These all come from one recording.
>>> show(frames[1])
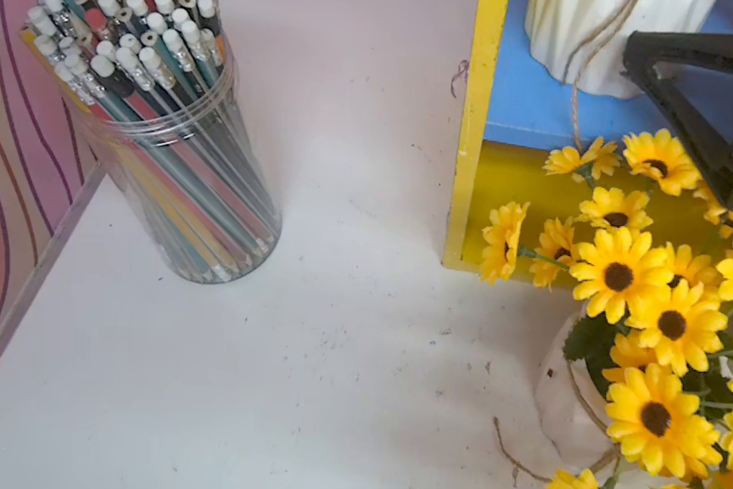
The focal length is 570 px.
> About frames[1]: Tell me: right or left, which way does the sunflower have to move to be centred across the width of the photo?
Left
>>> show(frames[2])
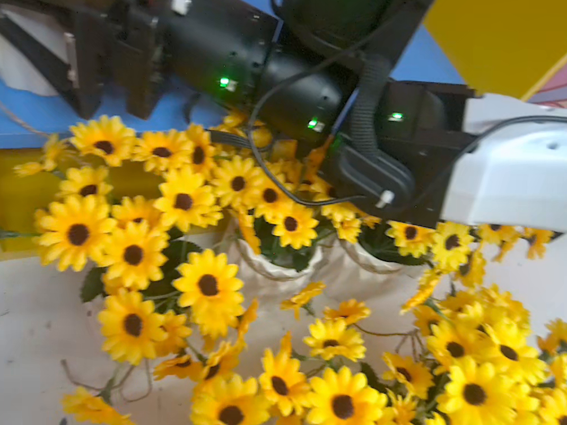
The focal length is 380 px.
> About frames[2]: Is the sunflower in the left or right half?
Left
